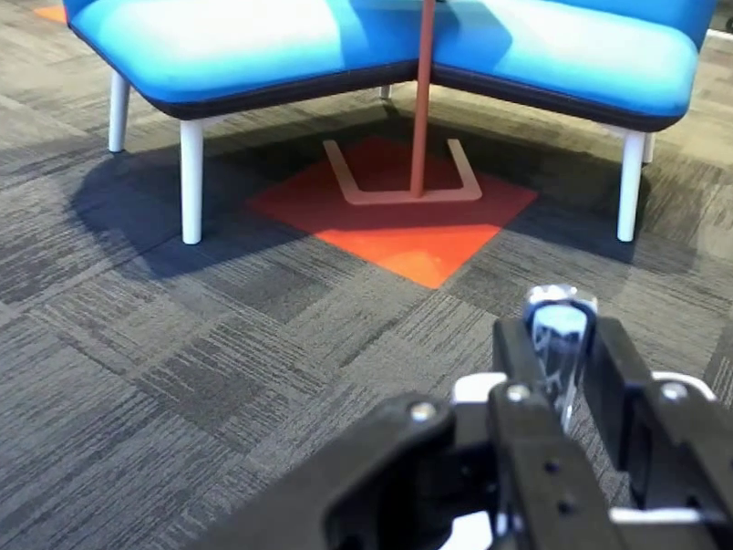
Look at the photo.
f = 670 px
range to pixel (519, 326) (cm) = 15.8
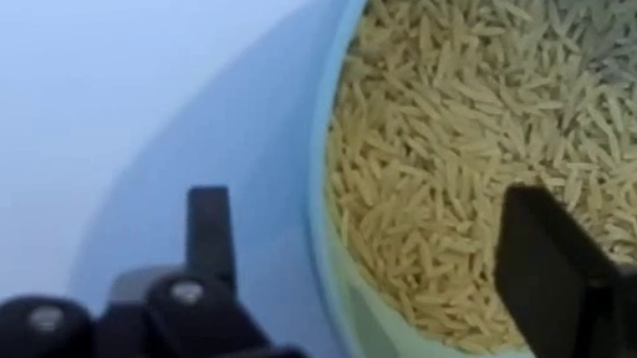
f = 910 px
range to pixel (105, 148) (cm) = 22.3
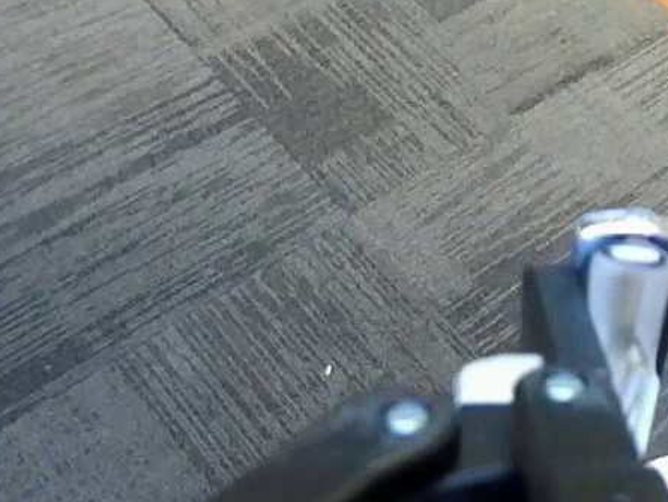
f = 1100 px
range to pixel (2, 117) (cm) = 134.3
